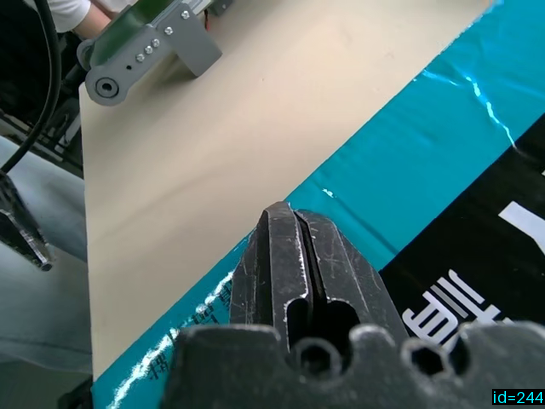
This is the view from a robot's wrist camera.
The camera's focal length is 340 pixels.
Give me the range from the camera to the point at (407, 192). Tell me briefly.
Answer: Roughly 113 mm from the viewpoint.
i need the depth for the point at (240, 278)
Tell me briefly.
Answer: Somewhere near 73 mm.
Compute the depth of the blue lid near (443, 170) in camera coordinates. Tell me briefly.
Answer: 113 mm, roughly.
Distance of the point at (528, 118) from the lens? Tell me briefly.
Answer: Maybe 110 mm.
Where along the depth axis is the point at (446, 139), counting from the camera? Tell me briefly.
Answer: Somewhere near 117 mm.
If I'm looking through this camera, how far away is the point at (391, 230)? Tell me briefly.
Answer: Maybe 110 mm.
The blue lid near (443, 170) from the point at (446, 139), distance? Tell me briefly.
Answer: Around 12 mm.
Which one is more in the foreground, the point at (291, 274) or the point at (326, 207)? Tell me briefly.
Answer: The point at (291, 274) is the nearer one.
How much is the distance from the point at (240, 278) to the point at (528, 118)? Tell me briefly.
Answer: That's roughly 109 mm.
